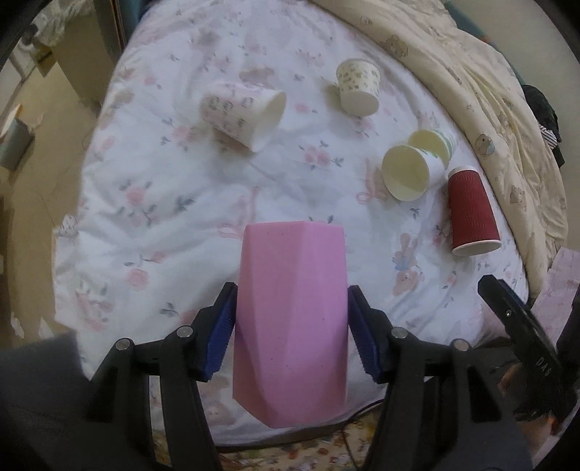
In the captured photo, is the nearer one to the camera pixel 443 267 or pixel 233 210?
pixel 233 210

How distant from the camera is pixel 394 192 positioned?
26.7 centimetres

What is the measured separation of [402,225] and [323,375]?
0.774ft

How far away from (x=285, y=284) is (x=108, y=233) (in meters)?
0.194

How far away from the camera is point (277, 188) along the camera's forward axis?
23.4 centimetres

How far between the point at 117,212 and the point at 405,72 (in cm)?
55.4

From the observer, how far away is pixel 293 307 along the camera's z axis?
0.084 metres

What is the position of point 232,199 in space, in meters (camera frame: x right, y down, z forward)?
(-0.059, -0.034, 0.217)

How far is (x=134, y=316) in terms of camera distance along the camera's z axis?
0.499ft

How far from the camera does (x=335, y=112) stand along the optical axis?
0.276m

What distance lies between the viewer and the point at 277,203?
0.231 metres

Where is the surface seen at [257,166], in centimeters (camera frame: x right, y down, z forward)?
(-3.6, -7.1, 23.1)

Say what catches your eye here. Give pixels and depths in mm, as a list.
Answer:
- pink faceted cup (290,312): 84 mm

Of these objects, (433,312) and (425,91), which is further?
(425,91)

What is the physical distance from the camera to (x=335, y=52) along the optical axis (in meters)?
0.316

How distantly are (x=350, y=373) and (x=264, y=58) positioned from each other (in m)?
0.439

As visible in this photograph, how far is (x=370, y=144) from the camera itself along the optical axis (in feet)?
0.921

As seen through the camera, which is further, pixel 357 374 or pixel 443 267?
pixel 443 267
